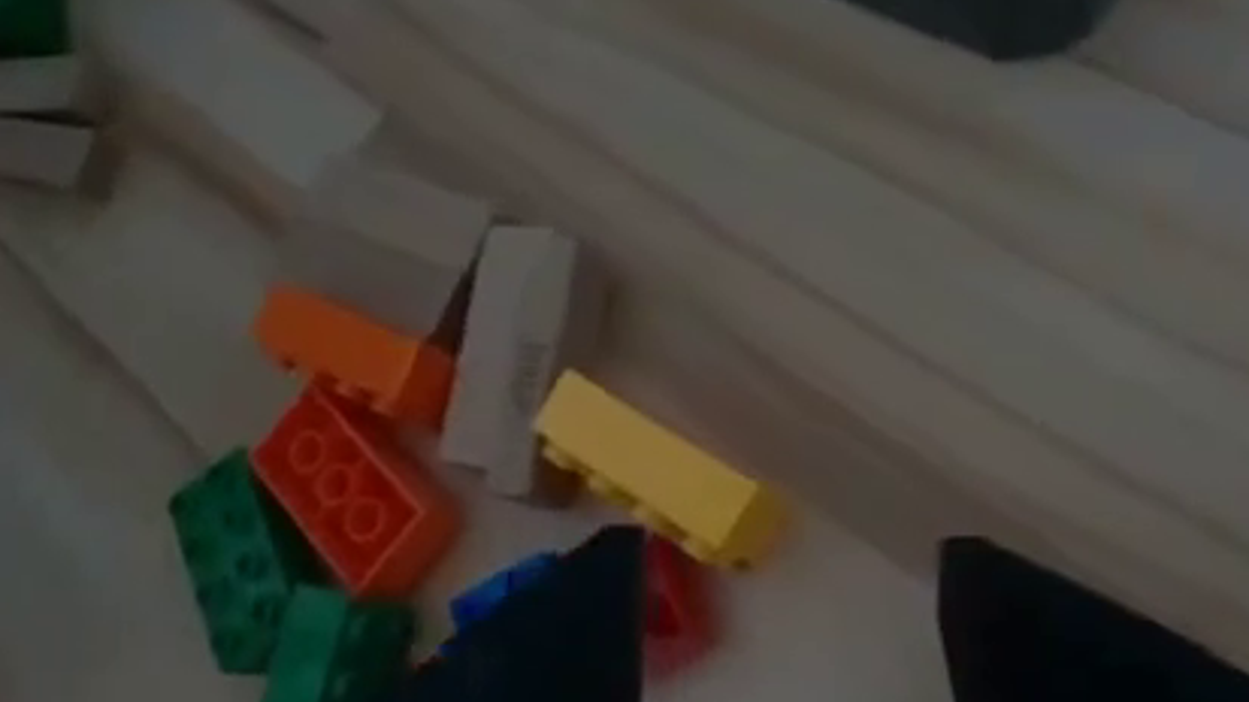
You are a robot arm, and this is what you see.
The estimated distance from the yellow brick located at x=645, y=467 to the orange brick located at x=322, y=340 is 119mm.
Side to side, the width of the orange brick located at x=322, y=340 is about 23mm.
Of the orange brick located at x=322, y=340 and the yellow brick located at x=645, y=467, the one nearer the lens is the yellow brick.
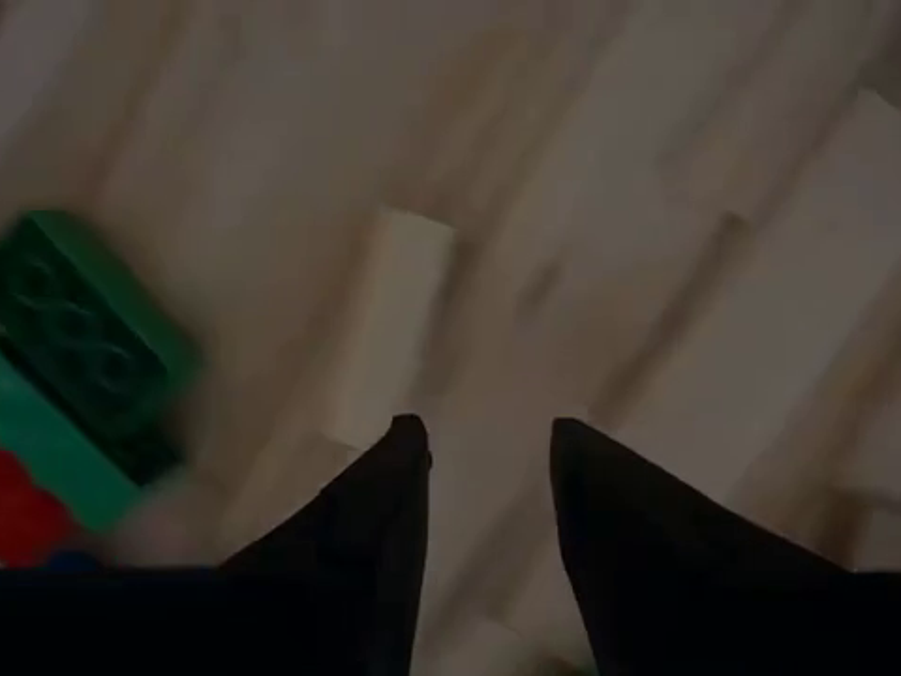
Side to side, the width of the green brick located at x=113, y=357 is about 38mm.
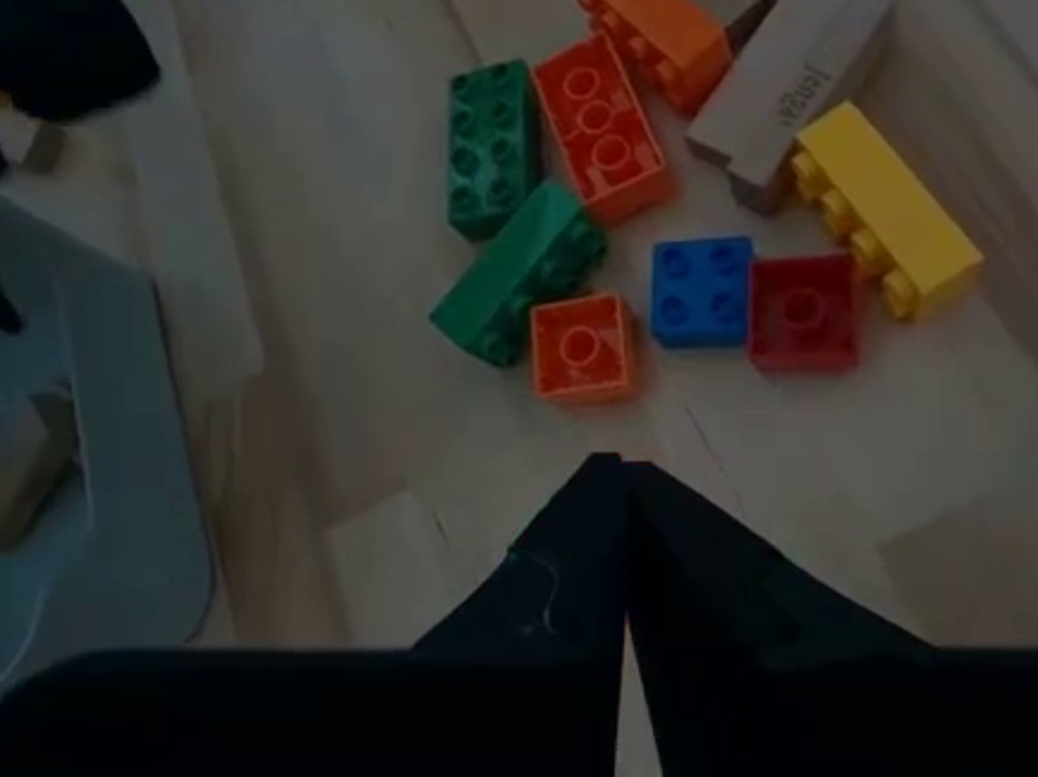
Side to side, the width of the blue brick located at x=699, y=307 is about 30mm.
